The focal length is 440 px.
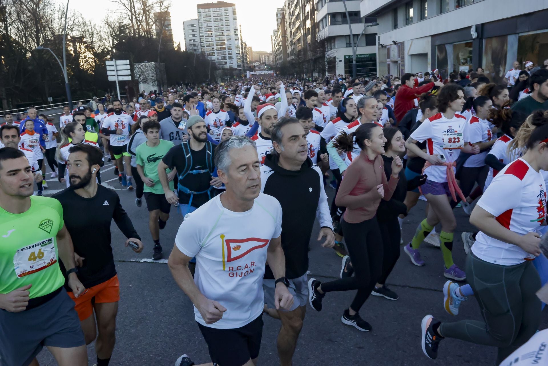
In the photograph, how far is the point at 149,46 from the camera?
5031cm

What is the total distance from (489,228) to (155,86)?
155 ft

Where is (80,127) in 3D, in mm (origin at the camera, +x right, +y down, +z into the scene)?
(-2936, -833, 6699)

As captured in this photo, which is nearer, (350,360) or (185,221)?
(185,221)

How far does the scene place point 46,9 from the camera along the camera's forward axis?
4288cm

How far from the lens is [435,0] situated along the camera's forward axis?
3056cm

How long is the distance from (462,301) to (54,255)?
3.55 meters

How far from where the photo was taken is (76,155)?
3475mm

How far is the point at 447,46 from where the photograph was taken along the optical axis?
29031 mm

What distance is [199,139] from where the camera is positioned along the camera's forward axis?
18.1ft

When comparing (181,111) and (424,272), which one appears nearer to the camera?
(424,272)

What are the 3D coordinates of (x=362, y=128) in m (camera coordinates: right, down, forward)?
(0.82, -0.51, 4.12)

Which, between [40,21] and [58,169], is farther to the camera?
[40,21]

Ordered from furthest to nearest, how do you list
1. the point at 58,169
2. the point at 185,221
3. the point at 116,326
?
the point at 58,169 → the point at 116,326 → the point at 185,221

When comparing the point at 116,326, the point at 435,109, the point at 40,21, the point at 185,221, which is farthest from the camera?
the point at 40,21

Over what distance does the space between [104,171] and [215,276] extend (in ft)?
40.5

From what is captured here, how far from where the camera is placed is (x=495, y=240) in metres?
2.88

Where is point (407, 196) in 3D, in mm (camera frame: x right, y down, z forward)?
(1846, 183, 6102)

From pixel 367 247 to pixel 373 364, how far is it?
0.97m

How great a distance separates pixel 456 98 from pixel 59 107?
37823 mm

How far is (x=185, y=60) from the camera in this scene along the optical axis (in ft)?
229

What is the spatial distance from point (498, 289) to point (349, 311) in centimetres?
162

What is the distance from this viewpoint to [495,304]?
9.34ft
